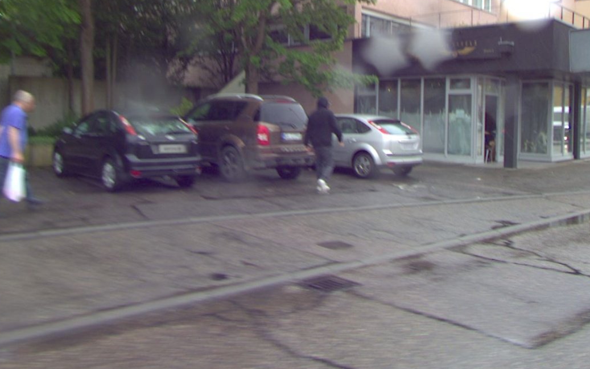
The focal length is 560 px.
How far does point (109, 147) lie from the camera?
10.1 metres

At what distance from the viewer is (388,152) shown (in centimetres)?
1315

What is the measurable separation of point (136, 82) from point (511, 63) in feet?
44.3

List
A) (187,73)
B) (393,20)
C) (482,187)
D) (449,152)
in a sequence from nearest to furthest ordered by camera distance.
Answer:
1. (482,187)
2. (449,152)
3. (393,20)
4. (187,73)

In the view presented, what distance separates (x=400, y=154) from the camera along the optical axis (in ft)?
43.6

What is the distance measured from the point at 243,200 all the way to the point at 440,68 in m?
11.4

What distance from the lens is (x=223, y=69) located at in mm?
23753

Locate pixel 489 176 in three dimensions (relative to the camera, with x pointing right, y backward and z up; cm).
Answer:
(497, -1455, 21)

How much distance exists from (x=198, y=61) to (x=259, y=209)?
16913mm

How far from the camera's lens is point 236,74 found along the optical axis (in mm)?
21442

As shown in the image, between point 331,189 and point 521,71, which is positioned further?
point 521,71

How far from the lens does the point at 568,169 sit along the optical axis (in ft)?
56.9

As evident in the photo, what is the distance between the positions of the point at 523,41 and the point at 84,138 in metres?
12.8

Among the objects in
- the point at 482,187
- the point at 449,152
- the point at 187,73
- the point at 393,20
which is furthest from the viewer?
the point at 187,73

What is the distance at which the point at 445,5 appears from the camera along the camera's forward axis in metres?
25.8

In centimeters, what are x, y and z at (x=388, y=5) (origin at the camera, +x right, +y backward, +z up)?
(382, -2245, 698)

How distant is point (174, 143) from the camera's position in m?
10.2

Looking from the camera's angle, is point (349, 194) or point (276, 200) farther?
point (349, 194)

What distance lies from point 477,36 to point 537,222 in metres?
9.89

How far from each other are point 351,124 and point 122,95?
10549mm

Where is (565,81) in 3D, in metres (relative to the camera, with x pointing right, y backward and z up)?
(10.12, -20.82, 3.71)

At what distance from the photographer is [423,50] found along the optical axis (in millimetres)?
18971

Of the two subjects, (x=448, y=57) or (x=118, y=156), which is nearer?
(x=118, y=156)
